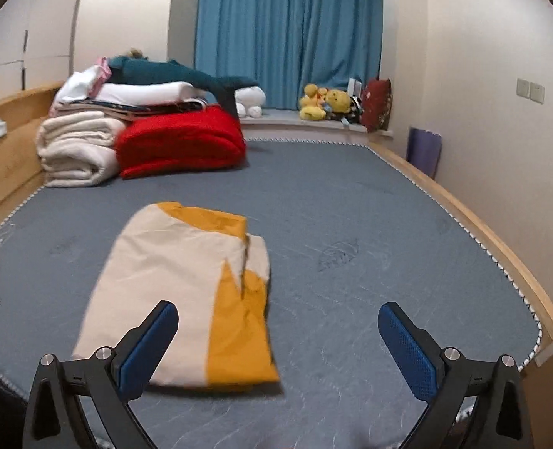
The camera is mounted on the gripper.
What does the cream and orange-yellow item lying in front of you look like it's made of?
It looks like it's made of soft fabric.
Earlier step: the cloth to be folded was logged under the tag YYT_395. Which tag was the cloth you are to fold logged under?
It was logged under YYT_395.
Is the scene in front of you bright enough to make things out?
Yes, the scene is well lit and things are easy to make out.
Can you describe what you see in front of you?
I see my two black gripper fingers with blue pads over a bed-like surface covered in grey-blue cloth, with a cream and orange-yellow cloth lying on it, and folded bedding, stuffed toys and a curtained window at the back.
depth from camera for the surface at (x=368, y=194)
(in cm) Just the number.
86.7
